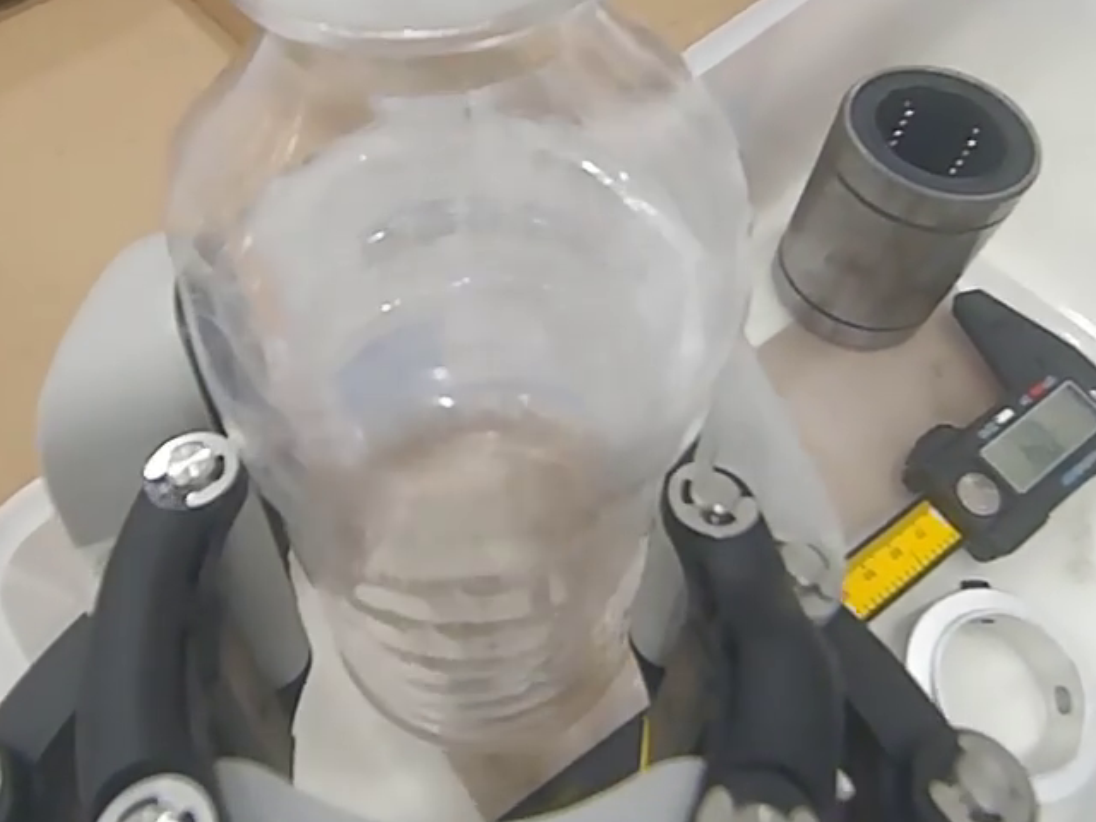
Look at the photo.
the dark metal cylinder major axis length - 8.5 cm
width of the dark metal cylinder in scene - 4.9 cm
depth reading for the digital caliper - 21.7 cm
